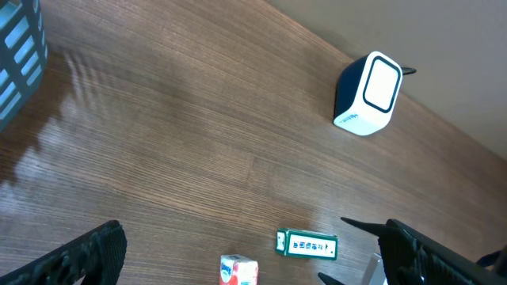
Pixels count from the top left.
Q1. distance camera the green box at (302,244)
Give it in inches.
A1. around 13.7 in

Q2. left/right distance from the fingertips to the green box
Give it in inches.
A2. 2.6 in to the right

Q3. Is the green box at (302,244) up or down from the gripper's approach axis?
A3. down

